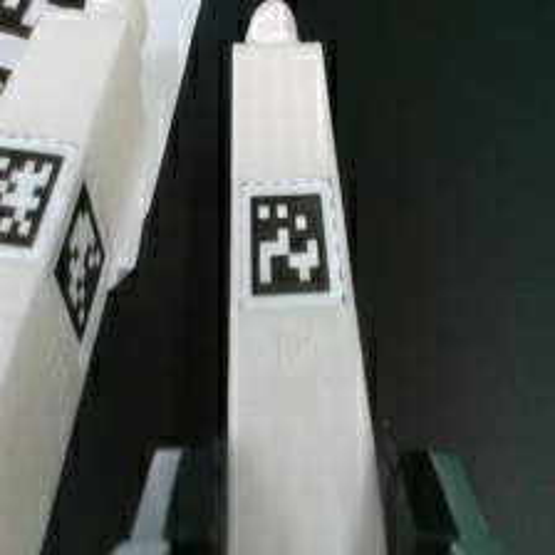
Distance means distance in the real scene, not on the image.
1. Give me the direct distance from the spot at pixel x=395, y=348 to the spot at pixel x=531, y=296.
Somewhere around 52 mm.
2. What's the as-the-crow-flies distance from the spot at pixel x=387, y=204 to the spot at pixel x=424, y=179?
Around 19 mm, point to point.
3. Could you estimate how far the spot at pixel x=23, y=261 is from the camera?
It's 96 mm away.
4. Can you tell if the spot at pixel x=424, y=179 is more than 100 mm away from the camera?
yep
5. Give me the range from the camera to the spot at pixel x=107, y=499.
It's 105 mm away.
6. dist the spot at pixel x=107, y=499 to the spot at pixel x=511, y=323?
I get 129 mm.
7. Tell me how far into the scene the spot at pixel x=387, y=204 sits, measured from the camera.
I'd say 151 mm.
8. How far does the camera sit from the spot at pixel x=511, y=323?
About 132 mm.
